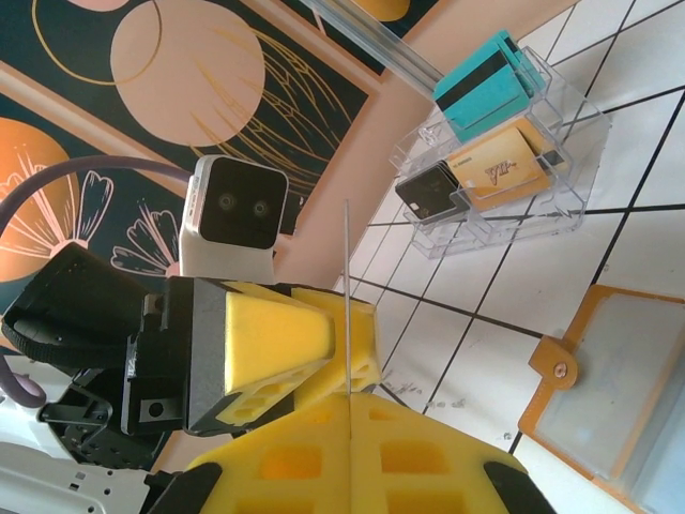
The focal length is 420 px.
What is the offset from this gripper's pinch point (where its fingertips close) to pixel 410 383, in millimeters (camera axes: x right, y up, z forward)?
(62, -80, 302)

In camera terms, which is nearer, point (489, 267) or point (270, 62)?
point (489, 267)

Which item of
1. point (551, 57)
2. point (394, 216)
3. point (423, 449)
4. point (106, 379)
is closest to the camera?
point (423, 449)

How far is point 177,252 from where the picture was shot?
73.0 cm

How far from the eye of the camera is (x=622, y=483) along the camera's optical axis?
192 mm

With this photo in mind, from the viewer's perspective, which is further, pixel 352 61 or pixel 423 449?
pixel 352 61

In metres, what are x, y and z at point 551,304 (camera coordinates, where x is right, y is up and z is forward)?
(0.147, -0.030, 0.295)

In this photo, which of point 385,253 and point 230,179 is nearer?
point 230,179

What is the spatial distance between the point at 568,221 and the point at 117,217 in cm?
66.9

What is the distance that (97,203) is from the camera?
693 mm

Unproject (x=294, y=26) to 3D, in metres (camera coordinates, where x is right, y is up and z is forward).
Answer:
(-0.086, 0.427, 0.762)

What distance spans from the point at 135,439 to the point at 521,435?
0.242 metres

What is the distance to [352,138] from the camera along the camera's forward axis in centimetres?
80.1

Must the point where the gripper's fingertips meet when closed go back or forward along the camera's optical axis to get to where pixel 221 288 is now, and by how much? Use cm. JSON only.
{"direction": "forward", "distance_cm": 5.4}

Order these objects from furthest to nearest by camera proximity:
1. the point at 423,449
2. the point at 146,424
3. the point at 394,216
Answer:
1. the point at 394,216
2. the point at 146,424
3. the point at 423,449

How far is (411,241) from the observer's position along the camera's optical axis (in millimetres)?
553

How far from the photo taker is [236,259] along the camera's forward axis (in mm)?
204

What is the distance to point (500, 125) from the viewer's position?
331 mm

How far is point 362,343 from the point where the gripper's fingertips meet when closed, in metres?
0.057

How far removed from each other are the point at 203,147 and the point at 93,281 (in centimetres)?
55.4

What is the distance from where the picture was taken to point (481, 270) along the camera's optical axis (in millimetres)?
390

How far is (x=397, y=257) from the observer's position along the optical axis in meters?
0.574

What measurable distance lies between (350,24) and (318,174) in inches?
10.89

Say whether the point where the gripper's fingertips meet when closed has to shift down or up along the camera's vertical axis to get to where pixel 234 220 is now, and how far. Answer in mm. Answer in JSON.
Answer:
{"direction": "up", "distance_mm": 54}

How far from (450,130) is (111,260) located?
585mm

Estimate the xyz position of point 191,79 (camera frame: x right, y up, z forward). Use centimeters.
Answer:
(-26.0, 31.2, 72.2)

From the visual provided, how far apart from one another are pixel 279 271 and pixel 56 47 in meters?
0.507
